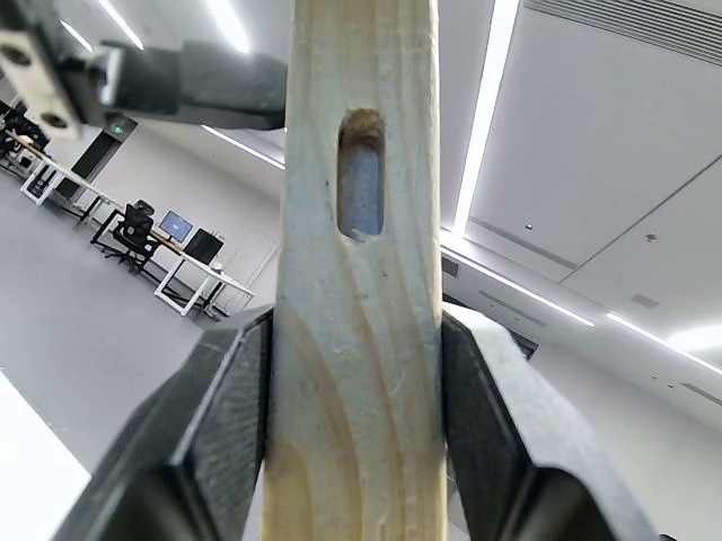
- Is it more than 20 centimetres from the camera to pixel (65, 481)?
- Yes.
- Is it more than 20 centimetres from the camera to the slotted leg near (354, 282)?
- No.
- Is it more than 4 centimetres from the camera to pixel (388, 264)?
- Yes.
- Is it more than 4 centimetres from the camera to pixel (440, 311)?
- Yes.
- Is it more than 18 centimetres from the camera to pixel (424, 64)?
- No.
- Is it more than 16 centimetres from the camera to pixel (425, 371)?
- No.
